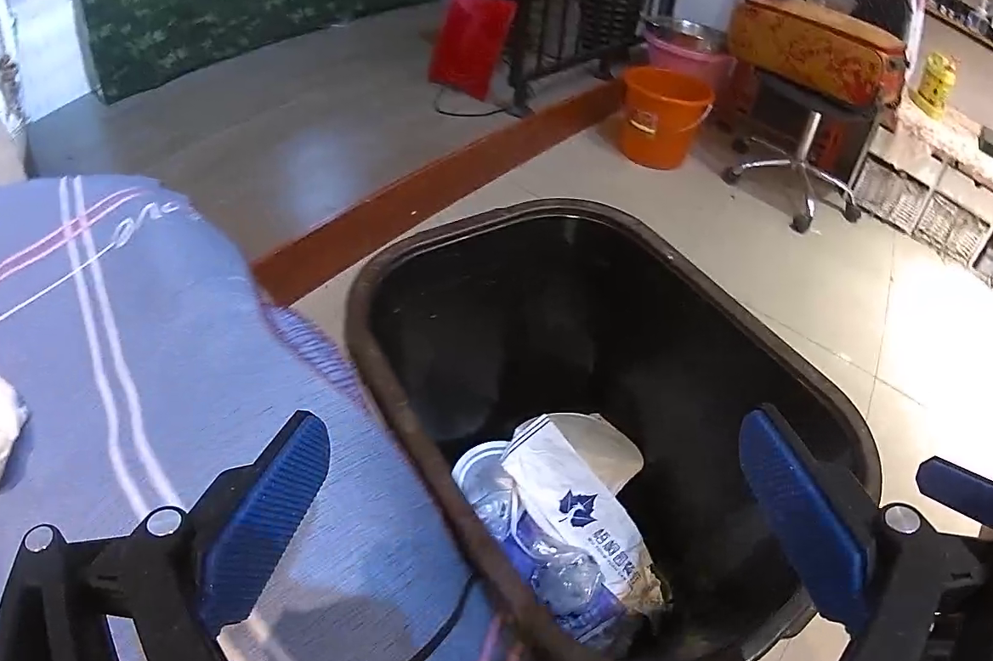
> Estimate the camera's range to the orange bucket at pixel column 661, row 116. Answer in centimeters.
149.2 centimeters
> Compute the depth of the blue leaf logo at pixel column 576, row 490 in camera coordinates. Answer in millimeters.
410 millimeters
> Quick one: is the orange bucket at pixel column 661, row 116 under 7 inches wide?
no
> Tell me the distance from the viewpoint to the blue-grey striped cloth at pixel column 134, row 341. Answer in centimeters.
18.8 centimeters
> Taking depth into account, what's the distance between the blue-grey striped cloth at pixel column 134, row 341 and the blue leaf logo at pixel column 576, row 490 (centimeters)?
34.7 centimeters
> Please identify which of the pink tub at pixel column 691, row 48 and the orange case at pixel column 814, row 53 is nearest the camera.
the orange case
